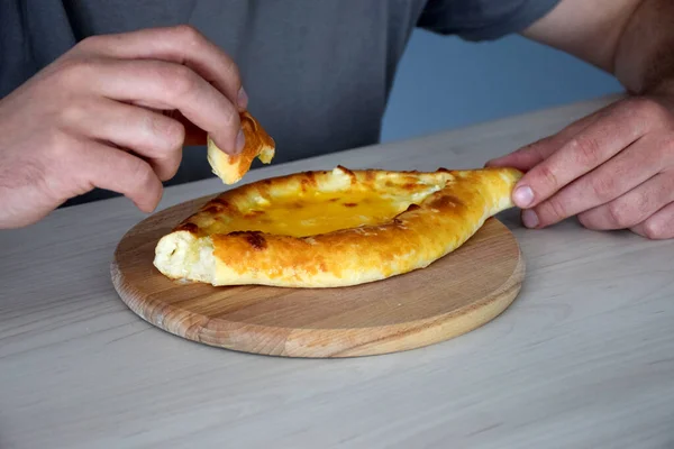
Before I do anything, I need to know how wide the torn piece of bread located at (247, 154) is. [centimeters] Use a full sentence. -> From the image, the width of the torn piece of bread located at (247, 154) is estimated at 4.0cm.
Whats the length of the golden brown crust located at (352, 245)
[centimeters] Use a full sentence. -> The span of the golden brown crust located at (352, 245) along its longest direction is 23.8cm.
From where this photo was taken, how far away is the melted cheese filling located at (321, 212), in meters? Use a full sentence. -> The estimated depth of the melted cheese filling located at (321, 212) from the camera is 1.010m.
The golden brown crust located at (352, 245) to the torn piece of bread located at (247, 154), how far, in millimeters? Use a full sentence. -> The estimated distance from the torn piece of bread located at (247, 154) to the golden brown crust located at (352, 245) is 98mm.
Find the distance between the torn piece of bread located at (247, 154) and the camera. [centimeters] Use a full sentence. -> In this image, the depth of the torn piece of bread located at (247, 154) is roughly 96.8cm.
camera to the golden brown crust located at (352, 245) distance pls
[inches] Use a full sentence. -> The depth of the golden brown crust located at (352, 245) is 36.8in.
